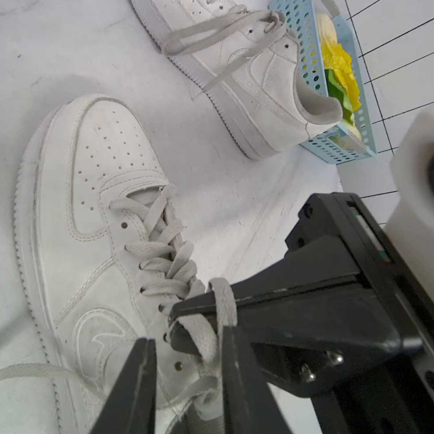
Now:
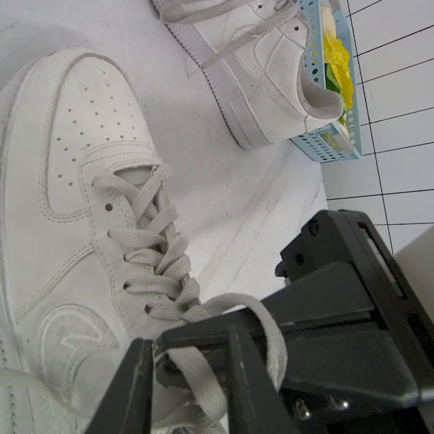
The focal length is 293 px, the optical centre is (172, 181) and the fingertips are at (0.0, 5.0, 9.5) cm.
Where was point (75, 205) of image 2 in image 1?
[96, 226]
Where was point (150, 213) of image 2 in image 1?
[160, 227]
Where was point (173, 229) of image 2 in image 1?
[179, 239]
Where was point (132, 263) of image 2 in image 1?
[146, 270]
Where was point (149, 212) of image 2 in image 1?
[158, 226]
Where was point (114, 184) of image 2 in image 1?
[127, 206]
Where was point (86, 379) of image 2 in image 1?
[114, 369]
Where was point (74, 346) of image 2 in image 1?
[102, 342]
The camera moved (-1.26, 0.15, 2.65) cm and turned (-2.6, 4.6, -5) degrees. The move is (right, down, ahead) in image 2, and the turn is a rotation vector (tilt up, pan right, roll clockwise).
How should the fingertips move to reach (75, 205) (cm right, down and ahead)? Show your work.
Match in image 1: (96, 226)
Lens distortion: small
Corrected for the turn = (96, 226) rotated by (2.6, -4.6, 5) degrees = (68, 205)
Shift in x = 68 - 75 = -7 px, too small to triangulate
Estimated depth ~ 14.5 cm
Right of the camera = (x - centre x) * depth / focal length = (75 - 172) * 14.5 / 293 = -4.8 cm
Down from the camera = (y - centre y) * depth / focal length = (205 - 181) * 14.5 / 293 = 1.2 cm
Offset = (right, down, depth) - fingertips = (-4.8, 1.2, 14.5) - (0.0, 5.0, 9.5) = (-4.8, -3.8, 5.0) cm
Between the fingers? no
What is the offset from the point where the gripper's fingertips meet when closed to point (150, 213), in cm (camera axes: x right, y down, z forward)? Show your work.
Match in image 1: (160, 227)
Lens distortion: small
Corrected for the turn = (160, 227) rotated by (2.6, -4.6, 5) degrees = (133, 212)
Shift in x = 133 - 150 = -17 px
Pixels from centre = 133 - 172 = -39 px
Depth = (focal length * move right - pixels from centre * move ahead) / shift = (293 * (-1.26) - (-39) * 2.65) / (-17) = (-369.18 - (-103.35)) / (-17) = -265.83 / (-17) = 15.6 cm
Right of the camera = (x - centre x) * depth / focal length = (150 - 172) * 15.6 / 293 = -1.2 cm
Down from the camera = (y - centre y) * depth / focal length = (213 - 181) * 15.6 / 293 = 1.7 cm
Offset = (right, down, depth) - fingertips = (-1.2, 1.7, 15.6) - (0.0, 5.0, 9.5) = (-1.2, -3.3, 6.1) cm
Between the fingers? no
